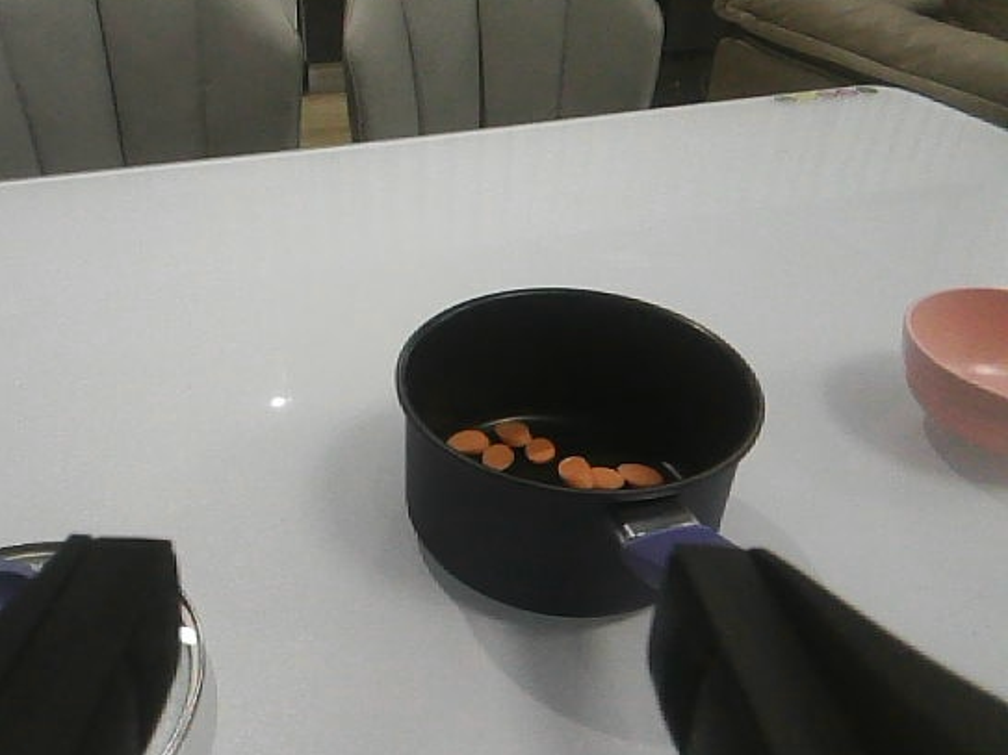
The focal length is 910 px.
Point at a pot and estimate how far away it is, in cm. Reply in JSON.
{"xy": [609, 375], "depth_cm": 49.3}
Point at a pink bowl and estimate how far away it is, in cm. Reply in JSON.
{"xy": [956, 331], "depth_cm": 55.2}
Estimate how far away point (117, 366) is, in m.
0.58
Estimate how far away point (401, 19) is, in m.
1.24
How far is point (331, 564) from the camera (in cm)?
44.3
